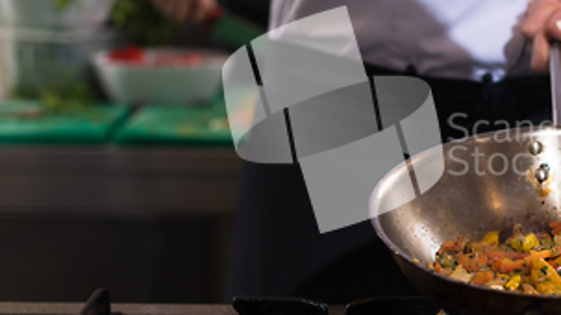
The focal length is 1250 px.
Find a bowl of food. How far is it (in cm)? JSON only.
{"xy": [160, 75], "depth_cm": 180.3}
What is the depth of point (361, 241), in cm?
116.2
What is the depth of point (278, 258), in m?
1.179
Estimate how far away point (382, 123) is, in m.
1.146
